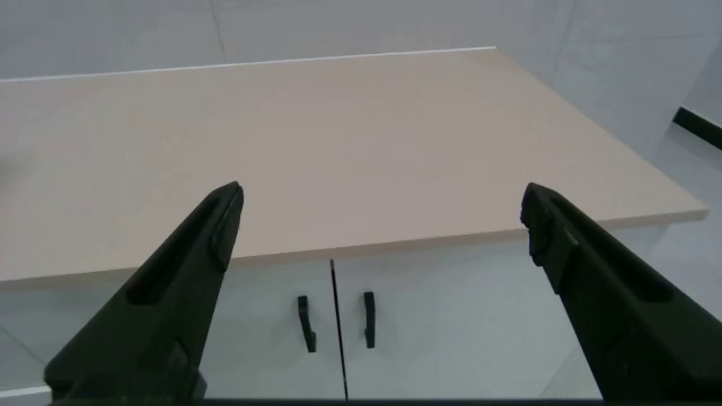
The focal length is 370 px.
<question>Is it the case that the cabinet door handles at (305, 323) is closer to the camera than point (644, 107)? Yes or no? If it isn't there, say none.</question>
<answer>yes</answer>
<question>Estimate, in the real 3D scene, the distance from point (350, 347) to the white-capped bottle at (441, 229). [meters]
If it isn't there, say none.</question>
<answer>none</answer>
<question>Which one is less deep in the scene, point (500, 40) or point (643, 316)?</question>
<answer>point (643, 316)</answer>
